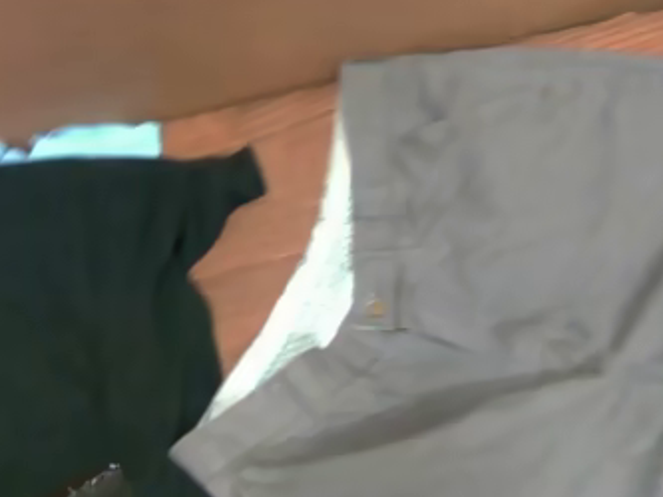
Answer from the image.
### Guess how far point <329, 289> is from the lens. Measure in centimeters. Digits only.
56.1

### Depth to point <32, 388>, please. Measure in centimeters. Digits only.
54.3

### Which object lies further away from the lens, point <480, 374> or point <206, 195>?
point <206, 195>

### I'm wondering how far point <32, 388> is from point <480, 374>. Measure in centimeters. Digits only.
35.8

